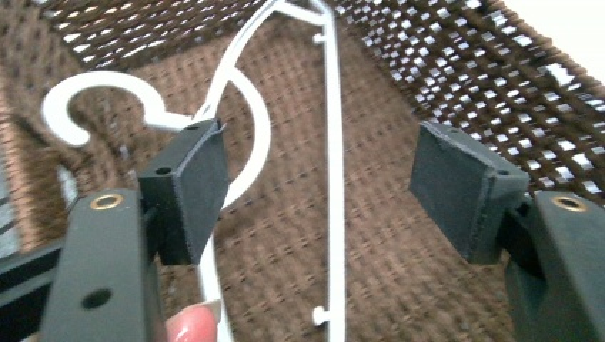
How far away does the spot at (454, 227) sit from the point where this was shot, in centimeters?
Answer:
Roughly 9.5 cm.
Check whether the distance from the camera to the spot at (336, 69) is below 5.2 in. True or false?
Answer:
False.
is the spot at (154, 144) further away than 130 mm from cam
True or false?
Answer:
True.
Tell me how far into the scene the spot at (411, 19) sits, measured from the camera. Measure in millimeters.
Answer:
Roughly 239 mm.
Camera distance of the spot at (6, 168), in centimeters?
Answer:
Roughly 12.3 cm.
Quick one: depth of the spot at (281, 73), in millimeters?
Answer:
Roughly 292 mm.
